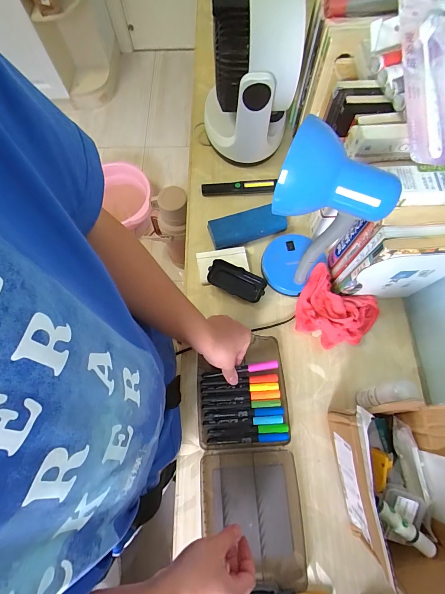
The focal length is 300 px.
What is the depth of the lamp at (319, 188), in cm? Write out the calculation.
Opposite edges: (371, 166), (275, 290)
Actual span ≈ 24.0 cm
Span in pixels = √((371 − 275)² + (290 − 166)²) = 157 px
Distance from the camera = focal length × actual span ÷ span in pixels = 300 × 24.0 ÷ 157 = 45.9 cm
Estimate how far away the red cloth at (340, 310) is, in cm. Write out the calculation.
Opposite edges: (302, 290), (366, 333)
Actual span ≈ 14.0 cm
Span in pixels = √((366 − 302)² + (333 − 290)²) = 77 px
Distance from the camera = focal length × actual span ÷ span in pixels = 300 × 14.0 ÷ 77 = 54.5 cm
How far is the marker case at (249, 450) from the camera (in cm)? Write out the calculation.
Opposite edges: (254, 336), (282, 590)
Actual span ≈ 41.6 cm
Span in pixels = √((282 − 254)² + (590 − 336)²) = 256 px
Distance from the camera = focal length × actual span ÷ span in pixels = 300 × 41.6 ÷ 256 = 48.8 cm
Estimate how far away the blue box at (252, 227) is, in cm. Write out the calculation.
Opposite edges: (211, 239), (286, 217)
Actual span ≈ 16.1 cm
Span in pixels = √((286 − 211)² + (239 − 217)²) = 78 px
Distance from the camera = focal length × actual span ÷ span in pixels = 300 × 16.1 ÷ 78 = 61.9 cm
